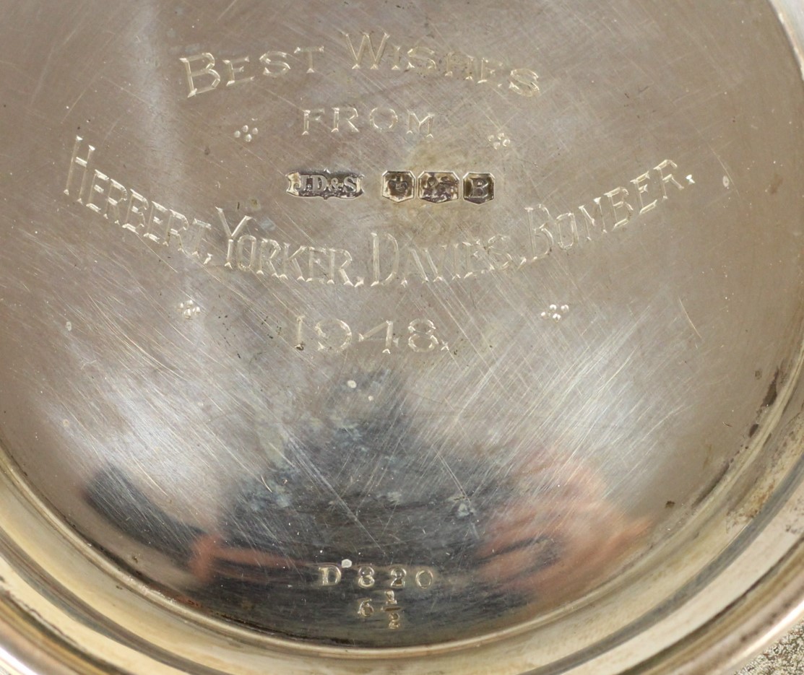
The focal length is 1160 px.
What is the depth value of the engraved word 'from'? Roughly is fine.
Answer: About 0.12 m from the camera.
